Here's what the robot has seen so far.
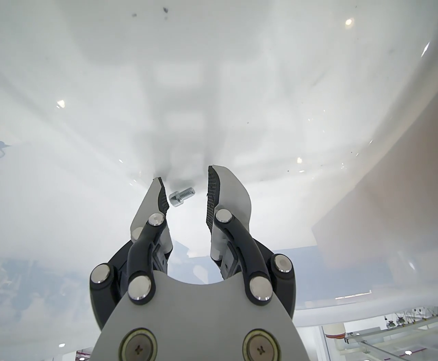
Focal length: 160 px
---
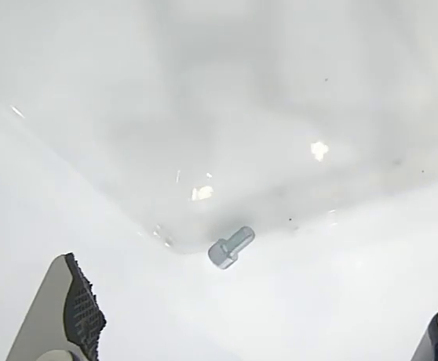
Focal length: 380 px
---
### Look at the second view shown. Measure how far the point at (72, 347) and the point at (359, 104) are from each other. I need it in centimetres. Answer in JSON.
{"answer_cm": 10.7}

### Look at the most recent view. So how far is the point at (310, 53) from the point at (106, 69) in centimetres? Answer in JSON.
{"answer_cm": 5.6}

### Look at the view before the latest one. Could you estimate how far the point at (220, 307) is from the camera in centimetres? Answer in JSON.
{"answer_cm": 5.5}

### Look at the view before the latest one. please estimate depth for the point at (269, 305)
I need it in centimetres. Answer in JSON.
{"answer_cm": 5.6}

